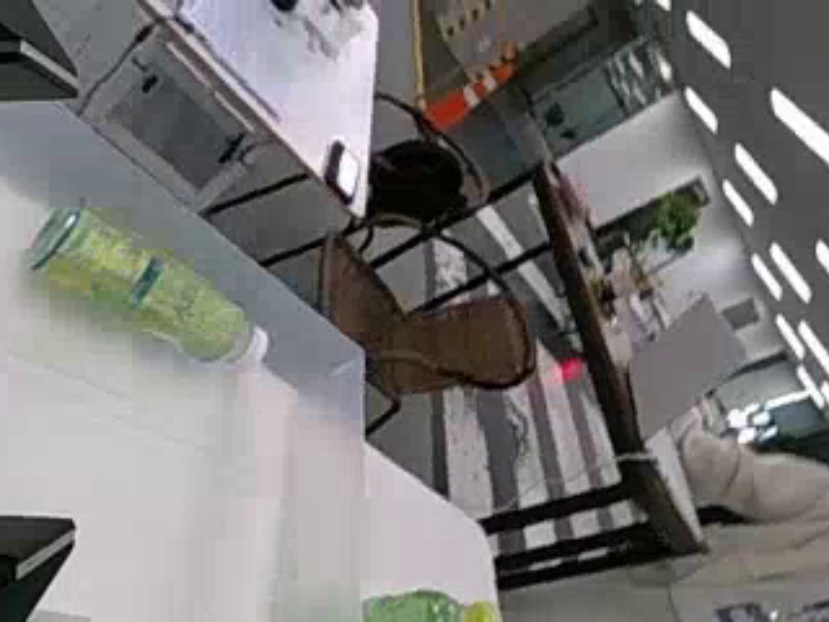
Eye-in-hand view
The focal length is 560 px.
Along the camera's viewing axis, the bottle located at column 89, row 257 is 36 centimeters out.
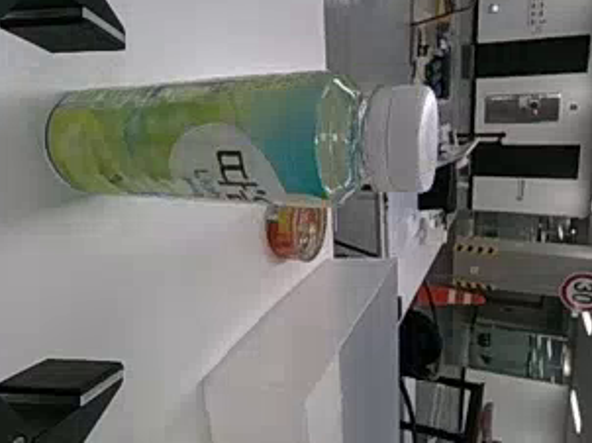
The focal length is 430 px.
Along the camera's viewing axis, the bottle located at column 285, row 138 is 15 centimeters out.
